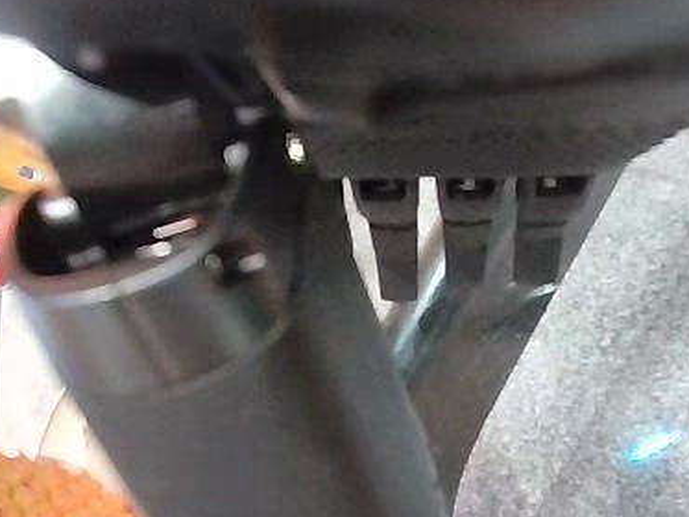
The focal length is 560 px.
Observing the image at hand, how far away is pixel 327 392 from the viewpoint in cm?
7.3

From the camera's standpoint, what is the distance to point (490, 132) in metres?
0.062

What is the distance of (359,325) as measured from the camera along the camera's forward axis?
0.242 ft

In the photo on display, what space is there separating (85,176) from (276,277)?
2.1 cm

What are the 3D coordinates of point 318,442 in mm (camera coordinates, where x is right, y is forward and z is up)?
(-4, 76, -26)

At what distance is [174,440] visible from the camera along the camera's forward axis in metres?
0.076

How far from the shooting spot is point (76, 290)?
65 mm

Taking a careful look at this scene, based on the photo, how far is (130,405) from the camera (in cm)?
7.2

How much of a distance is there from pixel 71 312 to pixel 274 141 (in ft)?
0.095

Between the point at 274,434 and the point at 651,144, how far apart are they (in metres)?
0.060

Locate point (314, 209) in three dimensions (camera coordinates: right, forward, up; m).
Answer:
(-0.004, 0.074, 0.006)

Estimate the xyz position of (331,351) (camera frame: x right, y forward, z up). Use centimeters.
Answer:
(-0.2, 7.1, -1.2)

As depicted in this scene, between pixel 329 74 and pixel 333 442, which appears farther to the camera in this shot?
pixel 333 442

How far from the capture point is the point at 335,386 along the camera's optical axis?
73 mm

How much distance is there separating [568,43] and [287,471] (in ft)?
0.209

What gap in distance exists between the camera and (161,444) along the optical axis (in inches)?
3.01

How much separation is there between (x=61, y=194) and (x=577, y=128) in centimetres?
5.8

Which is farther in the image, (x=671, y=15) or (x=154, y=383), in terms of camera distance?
(x=154, y=383)

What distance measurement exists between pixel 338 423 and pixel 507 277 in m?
0.189

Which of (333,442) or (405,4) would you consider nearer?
(405,4)

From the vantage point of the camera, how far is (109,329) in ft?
0.215
